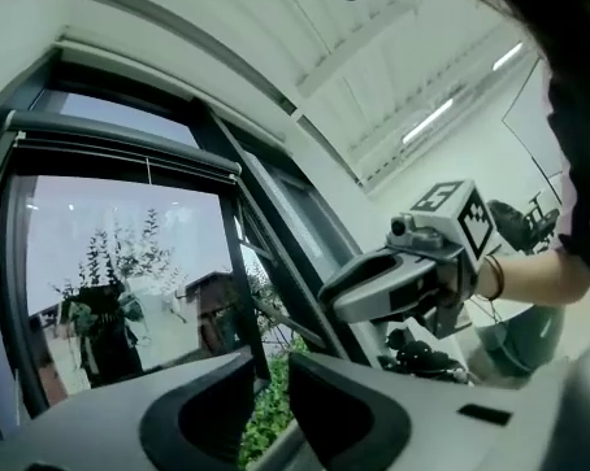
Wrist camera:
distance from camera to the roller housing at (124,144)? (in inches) 14.0 inches
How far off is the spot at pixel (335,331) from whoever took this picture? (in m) 0.536 meters
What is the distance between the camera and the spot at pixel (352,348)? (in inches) 20.3 inches
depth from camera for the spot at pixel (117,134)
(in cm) 33.8 centimeters
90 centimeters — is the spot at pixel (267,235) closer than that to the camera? yes
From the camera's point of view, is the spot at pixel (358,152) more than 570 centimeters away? no
